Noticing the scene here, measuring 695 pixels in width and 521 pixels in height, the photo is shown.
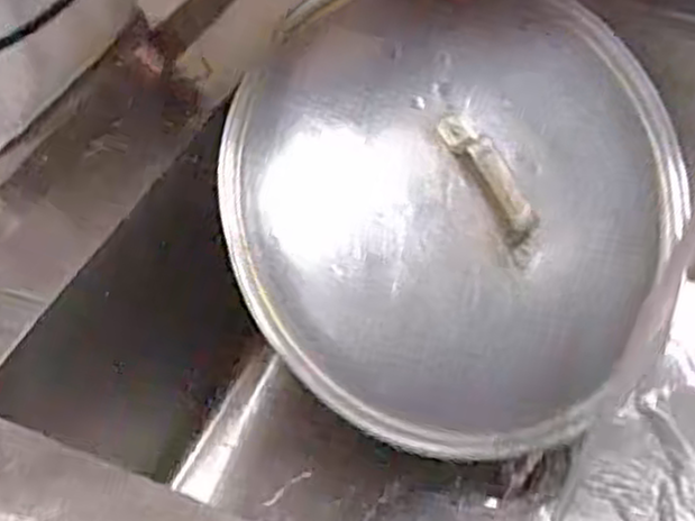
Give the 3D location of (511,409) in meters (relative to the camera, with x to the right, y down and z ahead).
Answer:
(0.111, 0.101, 0.581)

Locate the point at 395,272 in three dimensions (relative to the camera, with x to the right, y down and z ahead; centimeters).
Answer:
(3.2, 0.8, 57.1)

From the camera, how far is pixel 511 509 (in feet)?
2.223

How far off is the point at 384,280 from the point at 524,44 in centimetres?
20.4

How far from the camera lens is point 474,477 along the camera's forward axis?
685 mm

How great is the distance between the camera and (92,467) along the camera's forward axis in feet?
1.312

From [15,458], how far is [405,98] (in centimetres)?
33.2

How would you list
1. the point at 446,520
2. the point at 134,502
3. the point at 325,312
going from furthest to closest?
the point at 446,520 → the point at 325,312 → the point at 134,502

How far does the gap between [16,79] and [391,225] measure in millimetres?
244

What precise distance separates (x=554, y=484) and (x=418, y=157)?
0.968ft

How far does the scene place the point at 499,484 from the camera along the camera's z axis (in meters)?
0.682

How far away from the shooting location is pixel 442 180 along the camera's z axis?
0.573 metres

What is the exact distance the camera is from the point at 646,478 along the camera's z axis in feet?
2.279

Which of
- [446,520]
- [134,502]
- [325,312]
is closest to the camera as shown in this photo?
[134,502]

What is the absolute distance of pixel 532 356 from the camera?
58.3cm

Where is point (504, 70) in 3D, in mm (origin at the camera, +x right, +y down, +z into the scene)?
(111, -134, 609)

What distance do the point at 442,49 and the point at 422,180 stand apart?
0.316 ft

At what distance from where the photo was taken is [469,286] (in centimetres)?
57.3

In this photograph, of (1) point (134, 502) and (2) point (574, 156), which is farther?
(2) point (574, 156)

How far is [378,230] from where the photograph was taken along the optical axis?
1.871ft

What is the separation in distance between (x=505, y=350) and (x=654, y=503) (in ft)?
0.713

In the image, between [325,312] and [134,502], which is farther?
[325,312]
